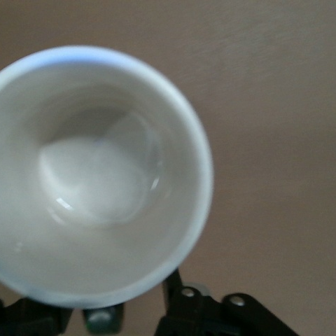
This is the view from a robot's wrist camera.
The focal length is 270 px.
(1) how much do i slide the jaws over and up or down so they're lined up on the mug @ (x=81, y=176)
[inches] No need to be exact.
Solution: Translate 1 in to the left and 2 in up.
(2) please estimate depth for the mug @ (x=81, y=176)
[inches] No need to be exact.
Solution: Approximately 7 in.
